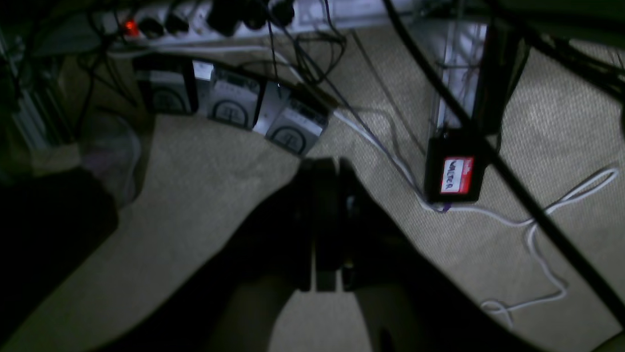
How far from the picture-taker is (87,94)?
0.651m

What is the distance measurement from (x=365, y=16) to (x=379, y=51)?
3.22 inches

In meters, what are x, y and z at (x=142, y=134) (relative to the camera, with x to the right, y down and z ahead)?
(-0.367, -0.089, 0.682)

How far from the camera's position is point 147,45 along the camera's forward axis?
1.775ft

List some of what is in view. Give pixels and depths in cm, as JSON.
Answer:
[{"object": "power strip", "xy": [198, 20], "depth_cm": 50.6}, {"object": "red label", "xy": [455, 168], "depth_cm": 59.2}]

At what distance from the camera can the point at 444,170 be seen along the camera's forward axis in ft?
1.960

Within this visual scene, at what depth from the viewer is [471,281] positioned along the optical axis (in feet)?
2.715

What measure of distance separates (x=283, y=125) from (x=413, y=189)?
349 mm

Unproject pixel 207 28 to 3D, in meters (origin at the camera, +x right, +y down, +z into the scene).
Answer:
(-0.169, -0.238, 0.511)

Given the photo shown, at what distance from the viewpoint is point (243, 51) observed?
1.929ft

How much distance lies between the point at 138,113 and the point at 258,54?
0.950 feet

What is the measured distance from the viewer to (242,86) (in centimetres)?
54.1

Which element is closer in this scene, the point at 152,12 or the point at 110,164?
the point at 152,12

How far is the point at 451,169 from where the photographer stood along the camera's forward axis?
59.4cm

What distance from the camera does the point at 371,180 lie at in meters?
0.723
